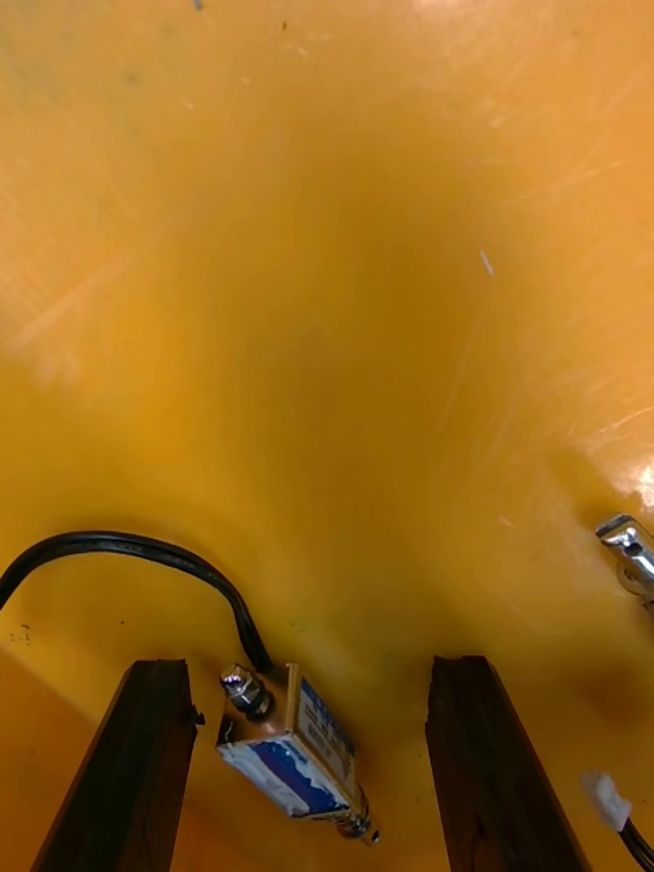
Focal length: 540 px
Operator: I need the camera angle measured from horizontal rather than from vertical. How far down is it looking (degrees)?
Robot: Approximately 61 deg
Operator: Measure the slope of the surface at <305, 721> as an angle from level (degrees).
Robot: Approximately 88 deg
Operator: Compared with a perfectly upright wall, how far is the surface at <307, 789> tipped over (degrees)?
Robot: Approximately 88 deg
